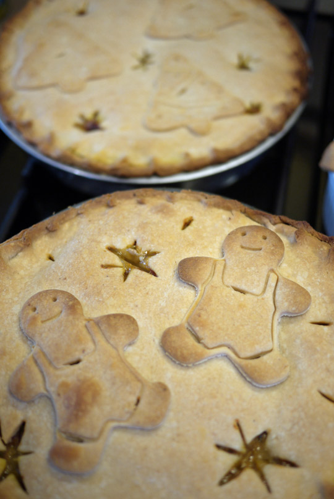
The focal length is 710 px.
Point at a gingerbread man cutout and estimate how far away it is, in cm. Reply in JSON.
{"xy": [83, 377], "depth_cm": 31.9}
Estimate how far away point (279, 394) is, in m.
0.32
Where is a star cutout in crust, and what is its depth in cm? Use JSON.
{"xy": [252, 457], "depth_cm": 31.0}
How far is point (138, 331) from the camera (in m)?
0.34
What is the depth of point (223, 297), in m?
0.34
